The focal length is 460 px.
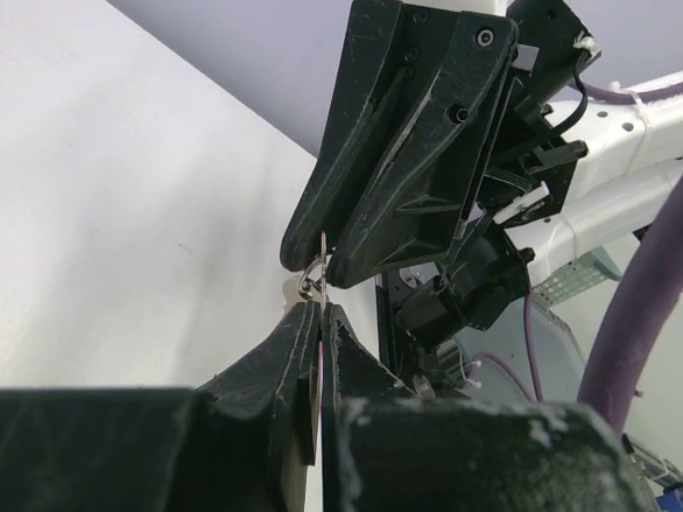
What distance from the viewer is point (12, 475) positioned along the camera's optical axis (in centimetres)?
3.1

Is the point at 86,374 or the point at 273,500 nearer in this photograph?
the point at 273,500

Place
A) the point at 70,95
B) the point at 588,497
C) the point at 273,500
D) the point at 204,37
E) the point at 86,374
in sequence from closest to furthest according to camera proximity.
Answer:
the point at 588,497
the point at 273,500
the point at 86,374
the point at 70,95
the point at 204,37

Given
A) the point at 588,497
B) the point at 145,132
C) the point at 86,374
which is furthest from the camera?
the point at 145,132

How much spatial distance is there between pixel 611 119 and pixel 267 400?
34.5 cm

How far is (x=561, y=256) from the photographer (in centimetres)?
40.4

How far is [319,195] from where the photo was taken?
0.545 ft

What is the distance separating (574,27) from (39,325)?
33.4 centimetres

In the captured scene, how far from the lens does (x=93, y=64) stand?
0.427 m

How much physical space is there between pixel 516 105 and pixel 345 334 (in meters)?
0.215

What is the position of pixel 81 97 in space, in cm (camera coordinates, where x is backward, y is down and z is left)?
(-38.6, -13.6, 22.4)

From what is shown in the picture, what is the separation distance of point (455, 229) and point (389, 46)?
0.082 metres

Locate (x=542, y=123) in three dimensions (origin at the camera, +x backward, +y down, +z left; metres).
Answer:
(-0.288, -0.084, -0.127)

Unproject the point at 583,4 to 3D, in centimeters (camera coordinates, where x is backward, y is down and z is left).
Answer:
(-55.3, -30.5, -29.3)

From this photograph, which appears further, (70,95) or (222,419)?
(70,95)

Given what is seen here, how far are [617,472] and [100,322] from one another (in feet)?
0.955

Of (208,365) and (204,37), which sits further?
(204,37)

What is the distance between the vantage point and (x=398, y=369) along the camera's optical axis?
0.444m

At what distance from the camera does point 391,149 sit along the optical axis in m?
0.172

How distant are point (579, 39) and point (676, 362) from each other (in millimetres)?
971

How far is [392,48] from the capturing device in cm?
18.9

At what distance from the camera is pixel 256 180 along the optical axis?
19.52 inches

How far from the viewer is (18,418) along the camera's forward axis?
3.3 cm
